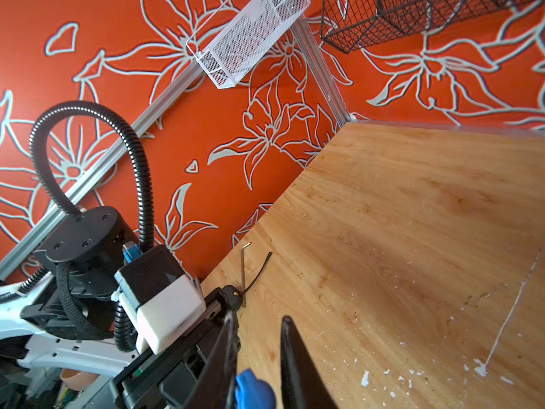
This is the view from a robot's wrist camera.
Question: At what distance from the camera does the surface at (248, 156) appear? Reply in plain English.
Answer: The surface at (248, 156) sits 28.6 in from the camera.

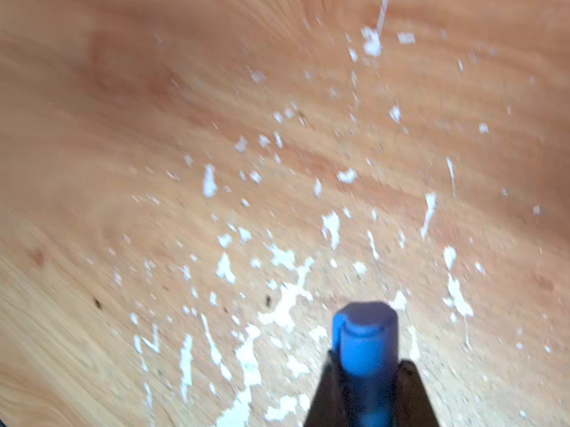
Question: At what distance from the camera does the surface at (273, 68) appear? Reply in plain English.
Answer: The surface at (273, 68) sits 10.5 in from the camera.

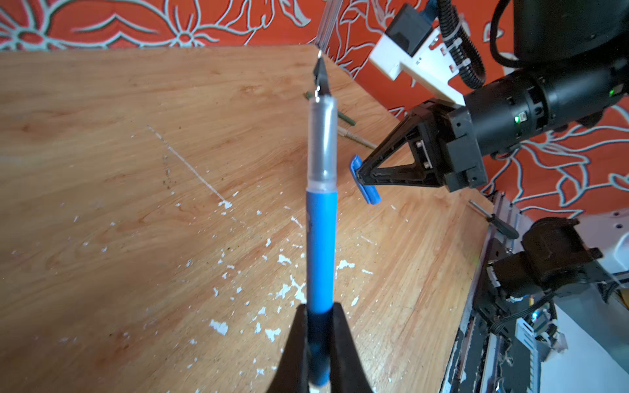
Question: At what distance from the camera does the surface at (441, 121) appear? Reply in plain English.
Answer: The surface at (441, 121) sits 7.4 in from the camera.

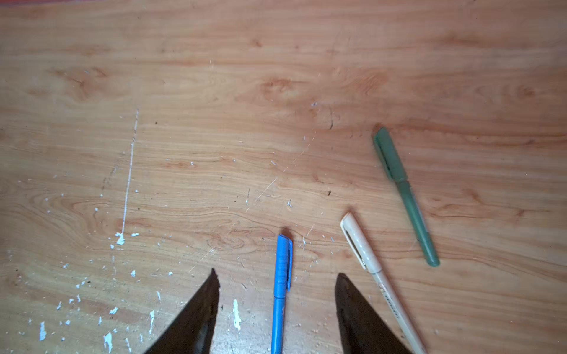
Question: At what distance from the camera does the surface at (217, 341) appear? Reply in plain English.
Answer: The surface at (217, 341) sits 8.5 in from the camera.

